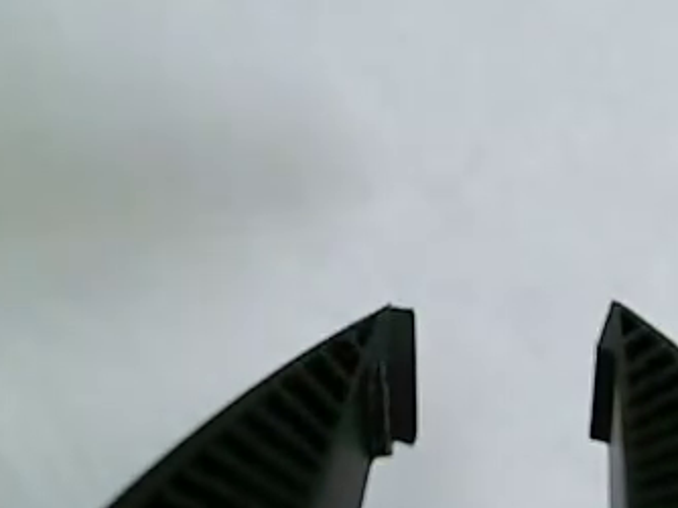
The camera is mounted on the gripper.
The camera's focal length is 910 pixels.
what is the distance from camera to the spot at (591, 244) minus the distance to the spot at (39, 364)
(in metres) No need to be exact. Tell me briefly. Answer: Close to -0.03 metres.
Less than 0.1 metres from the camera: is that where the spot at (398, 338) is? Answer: no
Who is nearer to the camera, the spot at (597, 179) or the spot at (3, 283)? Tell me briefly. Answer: That's the spot at (597, 179).
